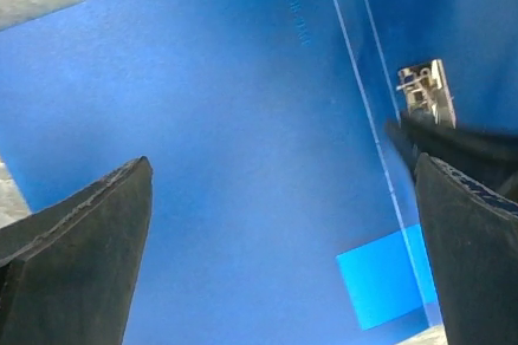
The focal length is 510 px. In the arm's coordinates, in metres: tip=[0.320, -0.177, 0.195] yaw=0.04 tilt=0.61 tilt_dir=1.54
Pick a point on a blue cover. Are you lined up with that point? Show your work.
Blue cover: at (214, 71)
Going straight down, the gripper lands at: (271, 55)
Gap right in the picture ≈ -0.036 m
Gap up in the picture ≈ -0.010 m
Picture right, in the arm's axes = (cos(yaw), sin(yaw)) = (cos(0.04), sin(0.04)) = (0.999, 0.040)
Picture up, in the arm's axes = (-sin(yaw), cos(yaw)) = (-0.040, 0.999)
Move = gap right × picture right + gap up × picture up = -0.036 × (0.999, 0.040) + (-0.010) × (-0.040, 0.999) = (-0.036, -0.011) m
Goal = tip + move = (0.320, -0.177) + (-0.036, -0.011) = (0.284, -0.188) m
Distance to move = √((-0.036)² + (-0.011)²) = 0.038 m
Lined up (within 0.02 m)? 0.038 ≥ 0.02, so no
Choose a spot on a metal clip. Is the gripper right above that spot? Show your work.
Metal clip: at (423, 85)
Going straight down, the gripper lands at: (271, 55)
Gap right in the picture ≈ 0.099 m
Gap up in the picture ≈ -0.021 m
Picture right, in the arm's axes = (cos(yaw), sin(yaw)) = (cos(0.04), sin(0.04)) = (0.999, 0.040)
Picture up, in the arm's axes = (-sin(yaw), cos(yaw)) = (-0.040, 0.999)
Move = gap right × picture right + gap up × picture up = 0.099 × (0.999, 0.040) + (-0.021) × (-0.040, 0.999) = (0.100, -0.017) m
Goal = tip + move = (0.320, -0.177) + (0.100, -0.017) = (0.420, -0.194) m
Distance to move = √(0.100² + (-0.017)²) = 0.101 m
Lined up (within 0.02 m)? 0.101 ≥ 0.02, so no
